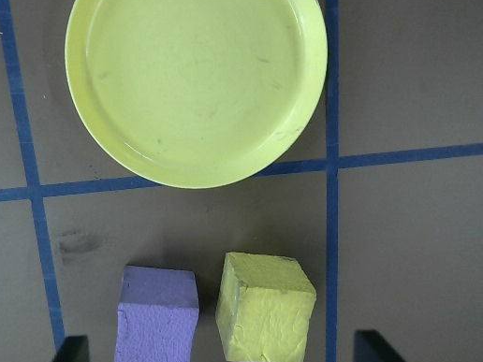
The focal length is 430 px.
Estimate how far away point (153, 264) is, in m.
0.36
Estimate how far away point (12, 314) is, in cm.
36.6
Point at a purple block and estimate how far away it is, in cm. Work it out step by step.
Location: (157, 311)
Edge pixels: (118, 319), (194, 325)
Span in the image = √((194 − 118)² + (325 − 319)²) = 76 px
Actual span ≈ 5.4 cm
Depth = focal length × actual span ÷ span in the image = 430 × 5.4 ÷ 76 = 30.6 cm
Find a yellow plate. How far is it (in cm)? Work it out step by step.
Location: (197, 54)
Edge pixels: (66, 72), (324, 72)
Span in the image = 324 − 66 = 258 px
Actual span ≈ 18.5 cm
Depth = focal length × actual span ÷ span in the image = 430 × 18.5 ÷ 258 = 30.8 cm
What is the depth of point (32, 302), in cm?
36.4
